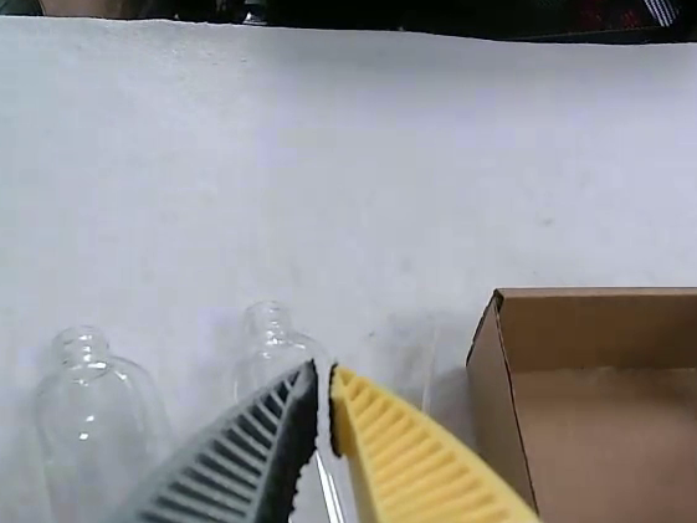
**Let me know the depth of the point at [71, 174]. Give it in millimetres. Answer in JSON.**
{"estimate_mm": 290}

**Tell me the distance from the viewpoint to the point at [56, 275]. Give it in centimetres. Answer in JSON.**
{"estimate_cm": 25.1}

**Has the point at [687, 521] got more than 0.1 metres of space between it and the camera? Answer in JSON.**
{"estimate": true}

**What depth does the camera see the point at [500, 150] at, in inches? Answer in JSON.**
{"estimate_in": 13.0}

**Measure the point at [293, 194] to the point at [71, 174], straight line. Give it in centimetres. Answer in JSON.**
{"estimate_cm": 11.3}

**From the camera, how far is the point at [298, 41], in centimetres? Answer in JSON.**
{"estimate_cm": 38.7}

